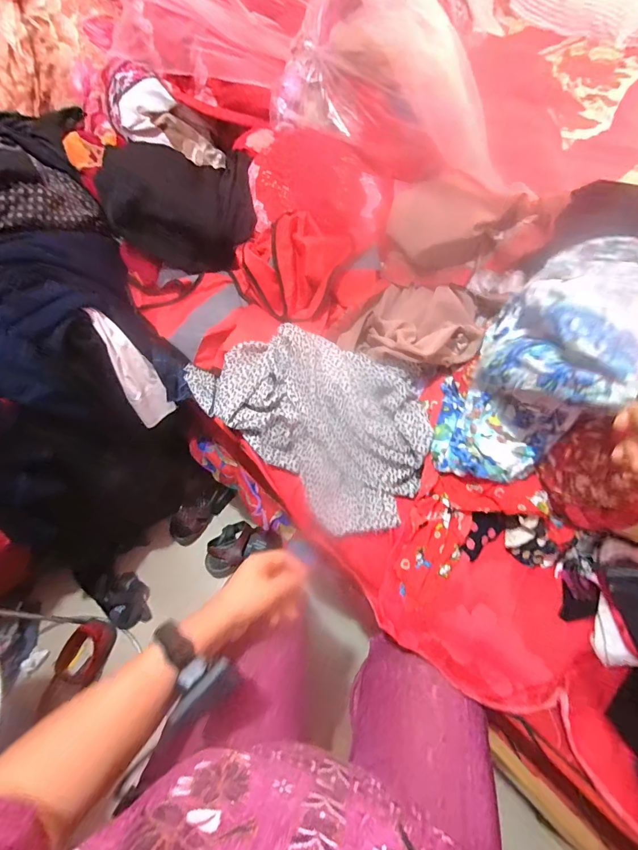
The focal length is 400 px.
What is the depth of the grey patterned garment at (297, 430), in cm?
59.6
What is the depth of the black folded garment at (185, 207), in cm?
67.6
